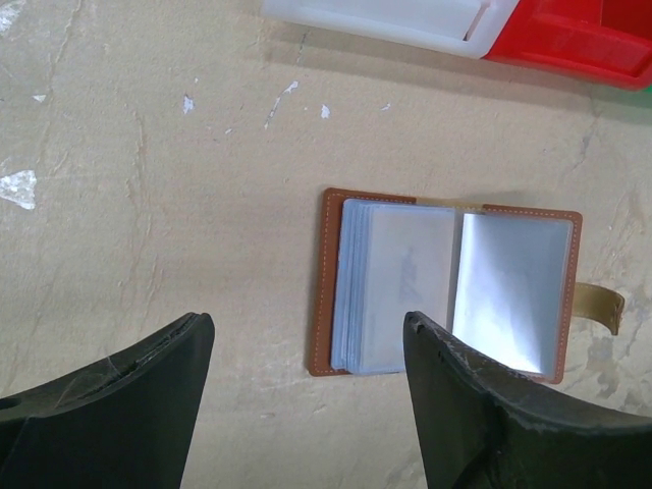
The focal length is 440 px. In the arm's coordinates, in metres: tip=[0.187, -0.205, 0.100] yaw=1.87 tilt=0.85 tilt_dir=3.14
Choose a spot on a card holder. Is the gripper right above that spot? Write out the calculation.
Card holder: at (494, 272)
Where the gripper would land: (258, 291)
Gap right in the image ≈ 0.132 m
Gap up in the image ≈ 0.008 m
Image right, in the arm's axes = (cos(yaw), sin(yaw)) = (cos(1.87), sin(1.87)) = (-0.295, 0.956)
Image up, in the arm's axes = (-sin(yaw), cos(yaw)) = (-0.956, -0.295)
Move = gap right × image right + gap up × image up = 0.132 × (-0.295, 0.956) + 0.008 × (-0.956, -0.295) = (-0.047, 0.124) m
New position = tip + move = (0.187, -0.205) + (-0.047, 0.124) = (0.140, -0.081) m
Distance to move = √((-0.047)² + 0.124²) = 0.133 m
Lined up (within 0.02 m)? 0.133 ≥ 0.02, so no
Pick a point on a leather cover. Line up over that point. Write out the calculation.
Leather cover: at (335, 196)
Where the gripper would land: (258, 291)
Gap right in the image ≈ 0.042 m
Gap up in the image ≈ 0.051 m
Image right, in the arm's axes = (cos(yaw), sin(yaw)) = (cos(1.87), sin(1.87)) = (-0.295, 0.956)
Image up, in the arm's axes = (-sin(yaw), cos(yaw)) = (-0.956, -0.295)
Move = gap right × image right + gap up × image up = 0.042 × (-0.295, 0.956) + 0.051 × (-0.956, -0.295) = (-0.061, 0.025) m
New position = tip + move = (0.187, -0.205) + (-0.061, 0.025) = (0.126, -0.180) m
Distance to move = √((-0.061)² + 0.025²) = 0.066 m
Lined up before moving (within 0.02 m)? 0.066 ≥ 0.02, so no
